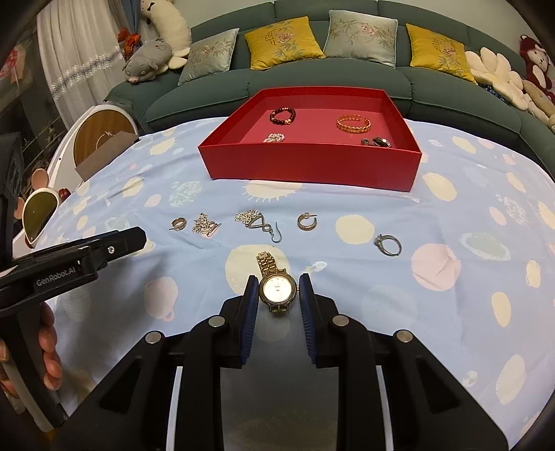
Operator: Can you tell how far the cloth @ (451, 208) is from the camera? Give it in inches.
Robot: Maybe 6.7 in.
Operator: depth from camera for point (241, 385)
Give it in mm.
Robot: Estimated at 109 mm.
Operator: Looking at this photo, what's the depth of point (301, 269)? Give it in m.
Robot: About 0.161 m from the camera.
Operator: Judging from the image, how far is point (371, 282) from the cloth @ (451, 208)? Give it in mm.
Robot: 131 mm or so.
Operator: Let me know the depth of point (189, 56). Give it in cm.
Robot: Estimated at 106.2 cm.
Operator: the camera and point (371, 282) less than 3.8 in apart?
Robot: no
